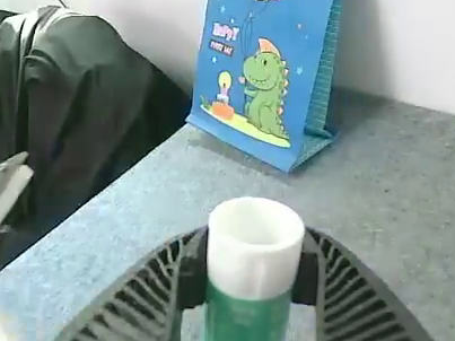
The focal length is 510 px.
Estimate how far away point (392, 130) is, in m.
0.546
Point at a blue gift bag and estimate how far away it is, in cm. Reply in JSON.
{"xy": [278, 29], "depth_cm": 54.5}
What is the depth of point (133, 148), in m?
0.787
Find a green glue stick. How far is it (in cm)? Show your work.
Location: (246, 312)
Edge pixels: (206, 303), (289, 309)
Size in the image = √((289 − 206)² + (309 − 303)²) = 83 px
Physical size ≈ 1.9 cm
Depth = focal length × physical size ÷ size in the image = 510 × 1.9 ÷ 83 = 11.7 cm
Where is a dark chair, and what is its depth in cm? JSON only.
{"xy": [55, 96], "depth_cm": 75.9}
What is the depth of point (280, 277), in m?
0.112
